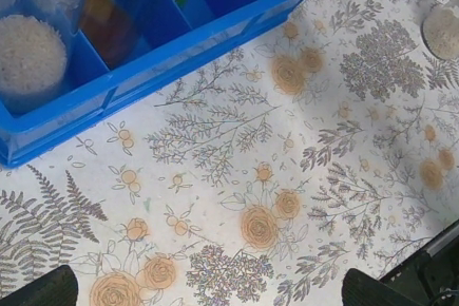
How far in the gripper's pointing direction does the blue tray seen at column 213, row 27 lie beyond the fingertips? About 239 millimeters, forward only.
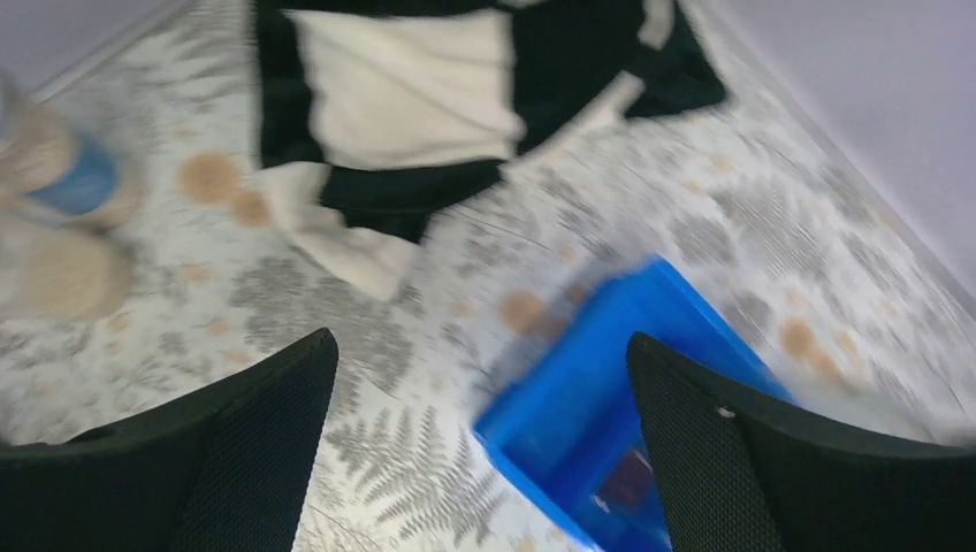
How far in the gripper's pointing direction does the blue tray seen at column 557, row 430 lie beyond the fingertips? About 94 millimeters, forward only.
